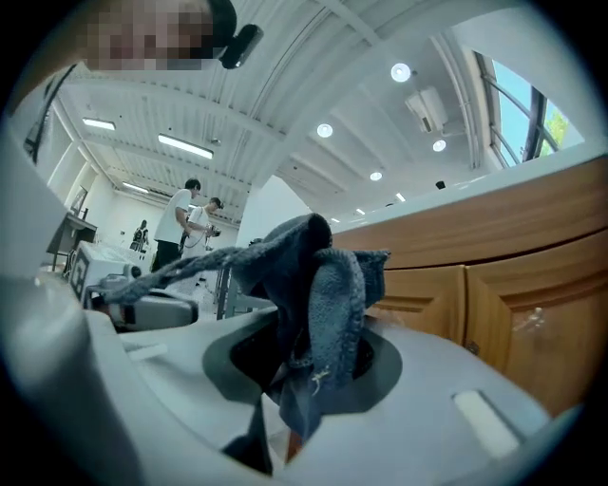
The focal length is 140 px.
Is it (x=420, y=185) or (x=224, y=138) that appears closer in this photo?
(x=224, y=138)

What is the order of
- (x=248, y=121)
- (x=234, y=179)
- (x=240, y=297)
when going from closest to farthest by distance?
(x=240, y=297)
(x=248, y=121)
(x=234, y=179)

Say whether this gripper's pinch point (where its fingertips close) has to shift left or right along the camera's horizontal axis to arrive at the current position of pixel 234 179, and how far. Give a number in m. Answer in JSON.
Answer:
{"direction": "left", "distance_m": 1.918}

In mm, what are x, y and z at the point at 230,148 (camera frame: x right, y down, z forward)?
(-1549, -1876, 2496)

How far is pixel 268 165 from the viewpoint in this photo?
2.688m

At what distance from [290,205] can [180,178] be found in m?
3.693

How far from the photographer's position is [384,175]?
678.8 cm

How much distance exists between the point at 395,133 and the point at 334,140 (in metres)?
2.577

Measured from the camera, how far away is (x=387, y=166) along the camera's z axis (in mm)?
6270

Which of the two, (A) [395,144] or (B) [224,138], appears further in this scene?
(A) [395,144]

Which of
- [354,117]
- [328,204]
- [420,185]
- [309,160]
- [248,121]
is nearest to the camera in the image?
[248,121]

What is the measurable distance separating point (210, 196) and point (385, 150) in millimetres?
7459

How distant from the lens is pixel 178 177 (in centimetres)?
340.3

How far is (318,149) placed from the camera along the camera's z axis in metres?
6.148

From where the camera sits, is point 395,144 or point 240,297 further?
point 395,144

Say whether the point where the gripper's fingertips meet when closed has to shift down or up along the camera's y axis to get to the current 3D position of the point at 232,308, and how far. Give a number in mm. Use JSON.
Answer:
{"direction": "down", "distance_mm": 442}

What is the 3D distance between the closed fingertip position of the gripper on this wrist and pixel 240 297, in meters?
1.016

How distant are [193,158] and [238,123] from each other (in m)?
1.892

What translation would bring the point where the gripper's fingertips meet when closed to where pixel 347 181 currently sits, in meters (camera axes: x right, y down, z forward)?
(2.487, -3.402, 7.813)

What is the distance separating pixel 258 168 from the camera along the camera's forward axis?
10.098 feet

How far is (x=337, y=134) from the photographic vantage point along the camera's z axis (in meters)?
5.183

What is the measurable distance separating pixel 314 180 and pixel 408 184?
5.068m

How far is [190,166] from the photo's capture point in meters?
2.882

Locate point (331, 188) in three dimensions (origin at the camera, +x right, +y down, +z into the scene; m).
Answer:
(1.656, -3.197, 8.744)

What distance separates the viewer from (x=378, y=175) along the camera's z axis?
569.4 centimetres

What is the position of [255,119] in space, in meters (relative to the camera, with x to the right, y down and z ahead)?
(-0.815, -1.956, 1.870)

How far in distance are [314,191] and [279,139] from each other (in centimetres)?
732.9
